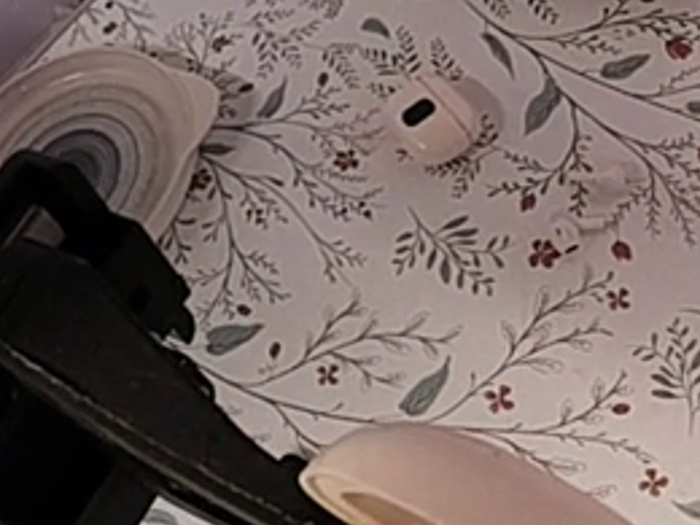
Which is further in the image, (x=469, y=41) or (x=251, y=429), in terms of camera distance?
(x=469, y=41)

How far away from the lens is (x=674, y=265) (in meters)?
0.433

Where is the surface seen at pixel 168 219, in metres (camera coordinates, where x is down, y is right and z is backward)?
(-0.024, -0.104, -0.518)

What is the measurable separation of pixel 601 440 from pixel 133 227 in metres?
0.292

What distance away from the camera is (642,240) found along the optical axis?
1.457 feet

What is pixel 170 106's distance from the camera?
547 millimetres

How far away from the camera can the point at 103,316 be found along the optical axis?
0.143 meters

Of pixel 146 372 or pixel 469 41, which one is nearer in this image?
pixel 146 372

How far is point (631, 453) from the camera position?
0.398 meters

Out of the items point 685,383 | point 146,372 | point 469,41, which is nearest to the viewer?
point 146,372

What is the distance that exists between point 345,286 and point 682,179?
18.4 centimetres

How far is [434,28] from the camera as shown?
0.542m

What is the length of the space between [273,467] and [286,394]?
1.076ft

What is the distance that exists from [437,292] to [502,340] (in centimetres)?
4.3

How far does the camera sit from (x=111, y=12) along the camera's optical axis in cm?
63.1

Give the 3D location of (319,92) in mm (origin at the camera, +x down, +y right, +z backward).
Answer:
(-101, -18, -543)

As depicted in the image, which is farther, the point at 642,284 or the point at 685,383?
the point at 642,284

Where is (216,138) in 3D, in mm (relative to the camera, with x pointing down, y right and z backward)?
(-75, -81, -548)

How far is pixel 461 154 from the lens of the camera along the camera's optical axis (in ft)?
1.603

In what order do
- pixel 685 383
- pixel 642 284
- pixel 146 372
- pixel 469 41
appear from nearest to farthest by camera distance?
pixel 146 372 → pixel 685 383 → pixel 642 284 → pixel 469 41

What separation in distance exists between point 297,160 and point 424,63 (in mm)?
95

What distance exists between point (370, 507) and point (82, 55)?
0.547 meters

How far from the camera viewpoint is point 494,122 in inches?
19.69
